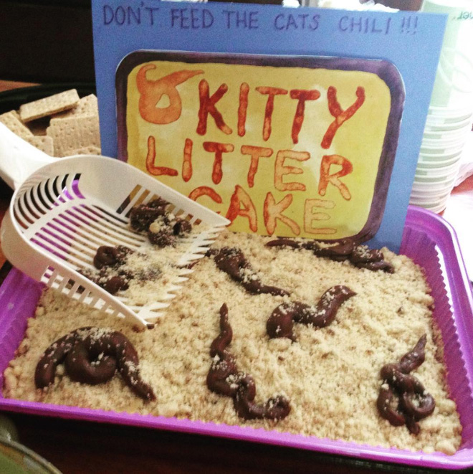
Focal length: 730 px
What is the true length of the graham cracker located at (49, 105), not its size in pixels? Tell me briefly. It's about 6.1 cm long.
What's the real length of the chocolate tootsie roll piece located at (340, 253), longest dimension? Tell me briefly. I'd guess 10.1 cm.
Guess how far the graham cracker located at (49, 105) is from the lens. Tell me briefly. 72.6 cm from the camera.
